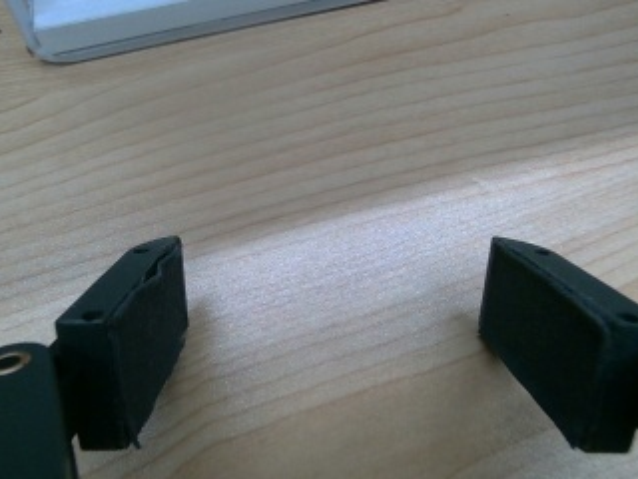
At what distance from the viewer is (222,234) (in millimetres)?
116

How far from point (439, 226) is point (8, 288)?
0.11 m

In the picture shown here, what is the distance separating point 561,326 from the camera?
7.0 cm

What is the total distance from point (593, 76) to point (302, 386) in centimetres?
14.3

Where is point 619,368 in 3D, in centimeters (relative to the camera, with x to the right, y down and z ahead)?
(4.2, 1.8, 6.4)

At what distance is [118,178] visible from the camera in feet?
0.41

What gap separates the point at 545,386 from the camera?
7.5 centimetres

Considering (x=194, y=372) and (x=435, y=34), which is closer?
(x=194, y=372)

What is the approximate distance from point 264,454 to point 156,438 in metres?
0.02

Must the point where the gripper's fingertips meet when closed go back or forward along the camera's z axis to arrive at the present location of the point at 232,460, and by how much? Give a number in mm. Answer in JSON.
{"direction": "back", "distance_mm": 24}

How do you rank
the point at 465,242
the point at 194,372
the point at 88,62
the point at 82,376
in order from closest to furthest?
the point at 82,376, the point at 194,372, the point at 465,242, the point at 88,62

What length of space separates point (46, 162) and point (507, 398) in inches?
5.50

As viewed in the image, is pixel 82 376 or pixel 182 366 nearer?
pixel 82 376

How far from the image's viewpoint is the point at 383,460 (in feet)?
0.30

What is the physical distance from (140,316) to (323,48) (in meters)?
0.12

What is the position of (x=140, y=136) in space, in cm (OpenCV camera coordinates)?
(-5.6, -3.2, 13.1)

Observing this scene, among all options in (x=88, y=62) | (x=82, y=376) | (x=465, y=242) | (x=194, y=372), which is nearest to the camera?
(x=82, y=376)

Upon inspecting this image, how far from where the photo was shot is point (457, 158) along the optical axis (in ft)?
0.43

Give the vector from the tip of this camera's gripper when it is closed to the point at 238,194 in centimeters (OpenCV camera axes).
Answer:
(-2.5, -2.0, 0.9)

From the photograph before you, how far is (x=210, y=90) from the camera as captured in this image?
0.14 metres

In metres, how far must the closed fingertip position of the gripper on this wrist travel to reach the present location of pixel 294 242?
0.01

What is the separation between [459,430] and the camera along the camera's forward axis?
9.5cm

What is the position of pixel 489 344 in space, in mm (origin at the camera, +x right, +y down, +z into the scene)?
(39, 24, 103)

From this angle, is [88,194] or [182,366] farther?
[88,194]

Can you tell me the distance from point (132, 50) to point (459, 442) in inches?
6.18

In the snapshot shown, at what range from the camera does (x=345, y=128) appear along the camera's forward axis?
0.448 feet

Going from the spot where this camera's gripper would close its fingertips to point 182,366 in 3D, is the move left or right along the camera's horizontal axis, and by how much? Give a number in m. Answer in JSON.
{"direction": "left", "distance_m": 0.034}
